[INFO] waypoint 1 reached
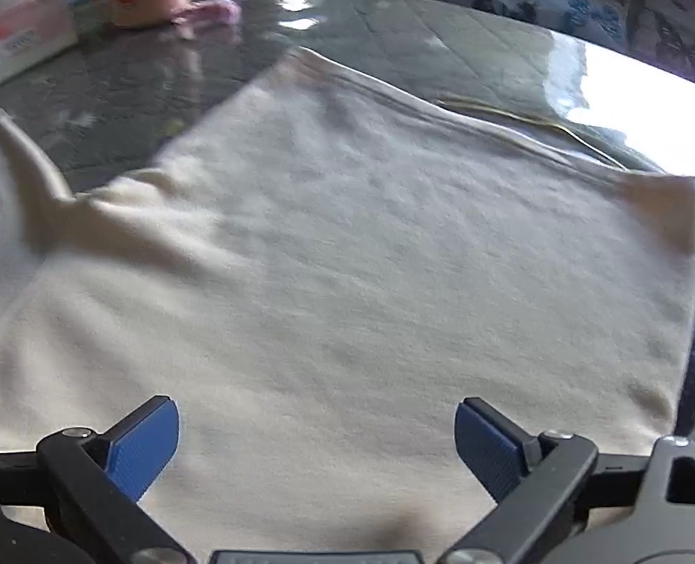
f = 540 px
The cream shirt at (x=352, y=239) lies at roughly 24.8 centimeters from the camera.
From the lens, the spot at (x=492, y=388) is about 19.2 centimeters away.
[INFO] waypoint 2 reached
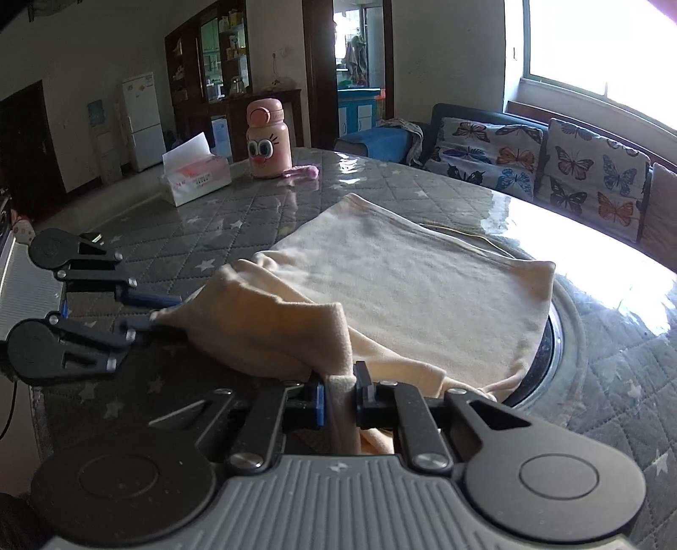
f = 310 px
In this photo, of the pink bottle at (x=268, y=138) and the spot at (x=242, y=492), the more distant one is the pink bottle at (x=268, y=138).
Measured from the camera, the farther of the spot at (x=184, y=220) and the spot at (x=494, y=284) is the spot at (x=184, y=220).
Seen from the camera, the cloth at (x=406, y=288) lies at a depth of 29.4 centimeters.
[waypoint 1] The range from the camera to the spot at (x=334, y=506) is 15.6 centimeters.
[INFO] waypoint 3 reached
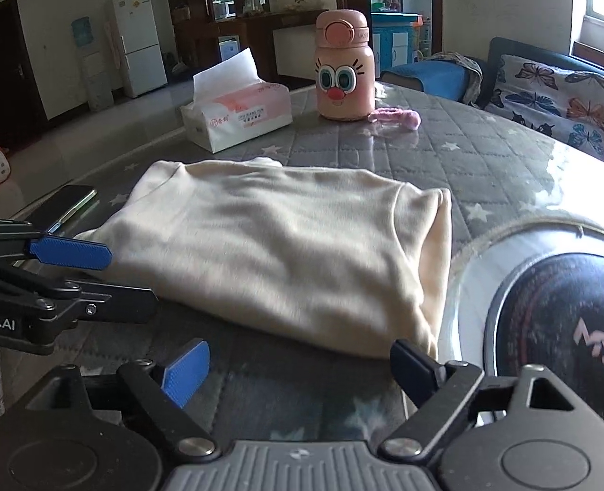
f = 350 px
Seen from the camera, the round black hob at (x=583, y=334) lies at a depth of 17.5 centimeters.
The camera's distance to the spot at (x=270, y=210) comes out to 25.3 centimeters.
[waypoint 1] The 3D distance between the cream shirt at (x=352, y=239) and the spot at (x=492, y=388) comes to 9.7 centimeters.
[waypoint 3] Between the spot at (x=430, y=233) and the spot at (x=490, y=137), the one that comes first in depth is the spot at (x=430, y=233).
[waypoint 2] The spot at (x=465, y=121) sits 151.3 centimeters from the camera.
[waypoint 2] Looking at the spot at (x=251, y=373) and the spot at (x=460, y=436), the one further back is the spot at (x=251, y=373).
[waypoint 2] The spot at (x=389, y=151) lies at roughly 151.3 centimeters from the camera.
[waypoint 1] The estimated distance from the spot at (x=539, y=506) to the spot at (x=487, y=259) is 17.9 centimeters.
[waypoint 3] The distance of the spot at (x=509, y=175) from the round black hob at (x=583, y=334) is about 20.7 centimeters.
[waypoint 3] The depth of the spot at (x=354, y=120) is 45.9 centimeters.
